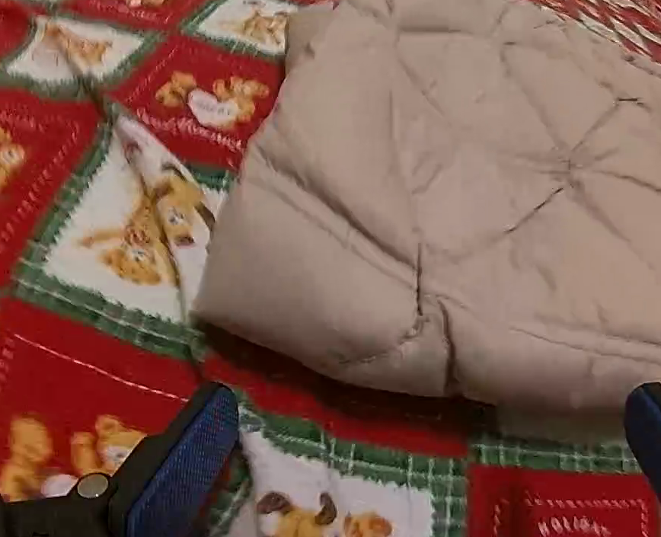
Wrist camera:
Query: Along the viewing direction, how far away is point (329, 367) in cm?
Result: 13.1 cm.
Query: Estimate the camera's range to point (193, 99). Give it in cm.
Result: 21.1 cm.
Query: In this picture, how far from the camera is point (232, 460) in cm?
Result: 13.0 cm.
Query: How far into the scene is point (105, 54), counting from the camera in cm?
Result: 21.5 cm.
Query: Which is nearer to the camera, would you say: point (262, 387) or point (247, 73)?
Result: Point (262, 387).
